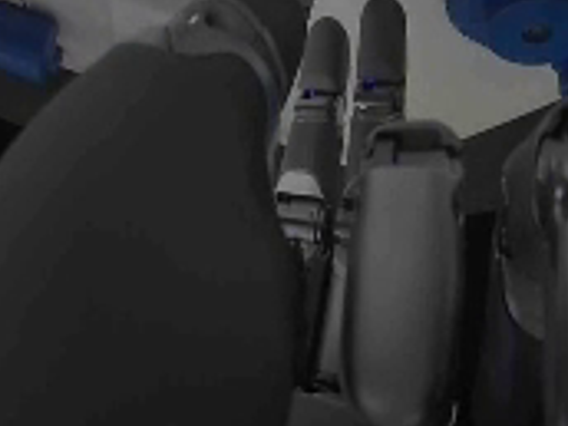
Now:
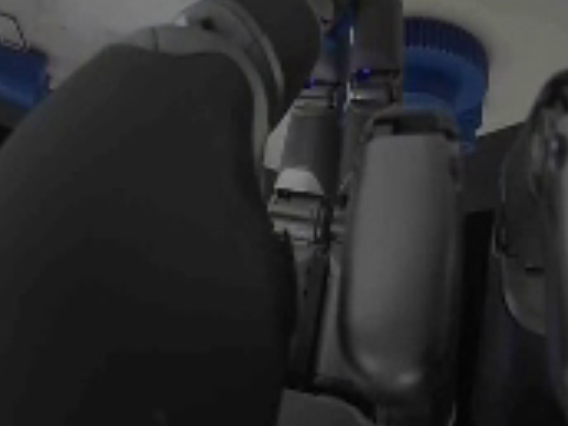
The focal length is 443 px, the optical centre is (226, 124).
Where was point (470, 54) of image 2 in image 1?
out of view
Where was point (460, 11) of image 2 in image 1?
out of view
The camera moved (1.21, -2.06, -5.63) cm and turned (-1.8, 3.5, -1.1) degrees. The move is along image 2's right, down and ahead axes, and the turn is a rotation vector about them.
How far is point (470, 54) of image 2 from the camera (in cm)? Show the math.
In image 1: out of view, so can't triangulate
Depth: about 15.6 cm
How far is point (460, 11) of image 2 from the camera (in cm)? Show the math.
In image 1: out of view, so can't triangulate
Depth: about 15.0 cm
